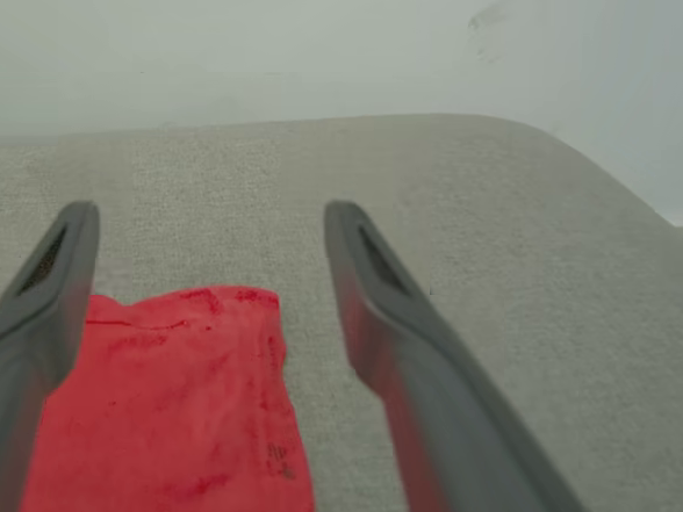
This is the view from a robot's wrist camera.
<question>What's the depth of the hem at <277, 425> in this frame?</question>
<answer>That's 8.7 in.</answer>
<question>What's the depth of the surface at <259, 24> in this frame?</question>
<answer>That's 22.4 in.</answer>
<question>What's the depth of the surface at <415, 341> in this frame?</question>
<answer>That's 3.3 in.</answer>
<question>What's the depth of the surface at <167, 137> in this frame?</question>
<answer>That's 15.9 in.</answer>
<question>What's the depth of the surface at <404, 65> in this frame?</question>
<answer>That's 25.3 in.</answer>
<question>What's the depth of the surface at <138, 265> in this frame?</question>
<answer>That's 11.0 in.</answer>
